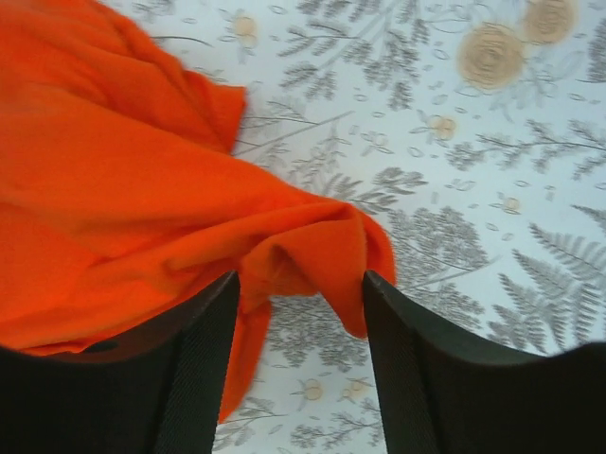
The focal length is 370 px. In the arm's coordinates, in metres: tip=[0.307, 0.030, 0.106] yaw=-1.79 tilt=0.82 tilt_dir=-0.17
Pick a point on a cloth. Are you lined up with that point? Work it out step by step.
Cloth: pixel (129, 207)
Where the gripper would land if lowered straight down: (302, 273)
Gap right in the picture ~ -0.096 m
Gap up in the picture ~ 0.029 m
Picture right, in the arm's axes = (cos(yaw), sin(yaw)) = (cos(-1.79), sin(-1.79)) = (-0.217, -0.976)
Picture up, in the arm's axes = (-sin(yaw), cos(yaw)) = (0.976, -0.217)
Move = gap right * picture right + gap up * picture up = -0.096 * (-0.217, -0.976) + 0.029 * (0.976, -0.217) = (0.049, 0.087) m
New position = tip + move = (0.307, 0.030) + (0.049, 0.087) = (0.356, 0.117) m
Distance to move = sqrt(0.049**2 + 0.087**2) = 0.100 m
Lined up (within 0.02 m)? 0.100 >= 0.02, so no
